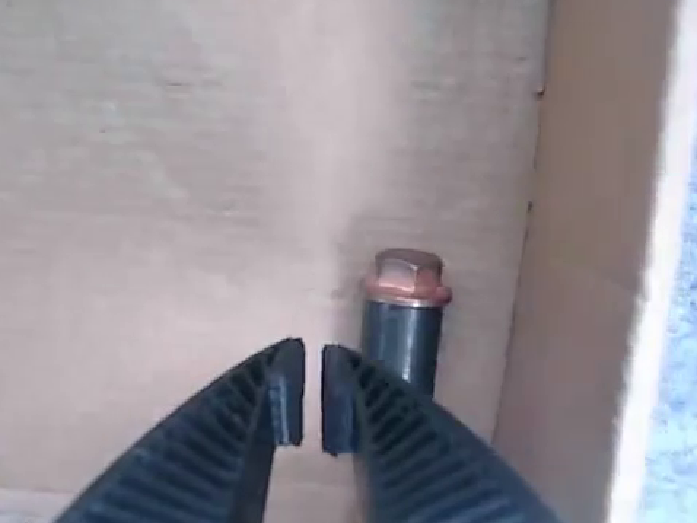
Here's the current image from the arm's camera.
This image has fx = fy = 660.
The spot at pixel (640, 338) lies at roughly 9.0 centimeters from the camera.
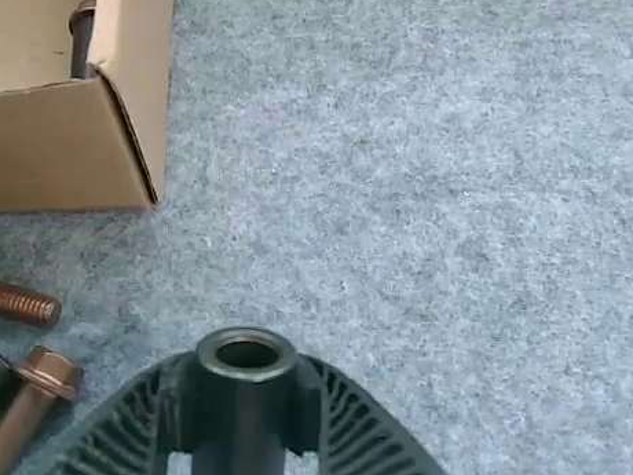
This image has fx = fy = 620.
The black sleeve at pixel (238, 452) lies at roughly 11.3 centimeters from the camera.
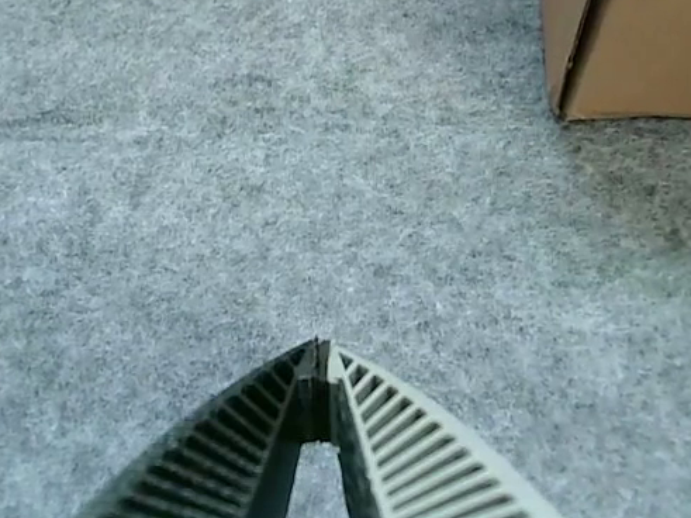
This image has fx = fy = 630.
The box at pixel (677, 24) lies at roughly 13.5 centimeters from the camera.
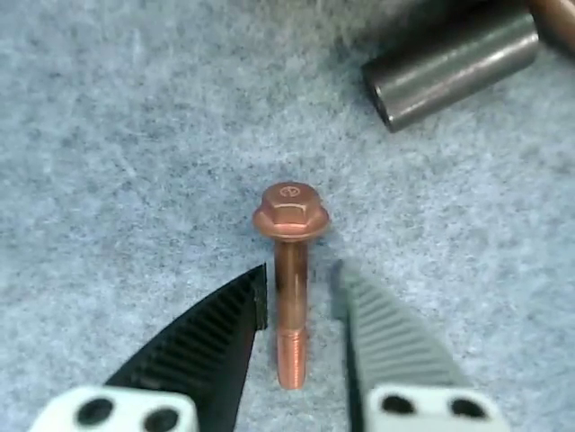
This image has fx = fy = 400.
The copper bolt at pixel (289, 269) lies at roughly 11.5 centimeters from the camera.
